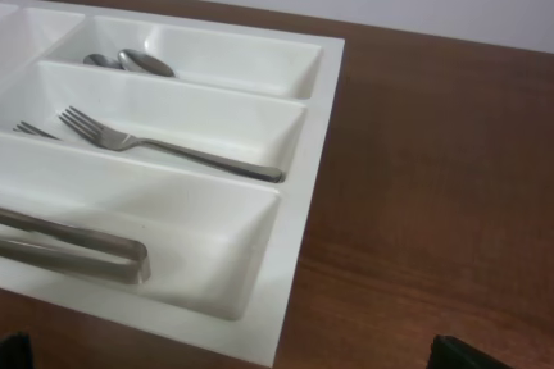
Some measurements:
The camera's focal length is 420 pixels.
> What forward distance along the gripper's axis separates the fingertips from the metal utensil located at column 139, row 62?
The metal utensil located at column 139, row 62: 0.360 m.
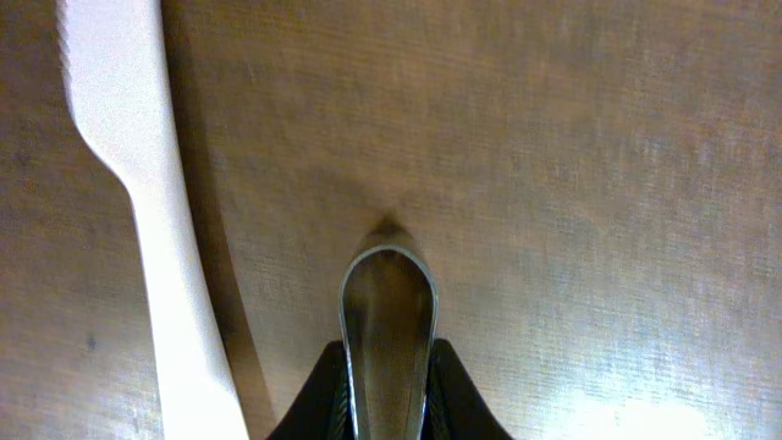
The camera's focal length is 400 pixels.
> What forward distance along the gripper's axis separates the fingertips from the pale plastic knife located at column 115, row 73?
The pale plastic knife located at column 115, row 73: 0.024 m.
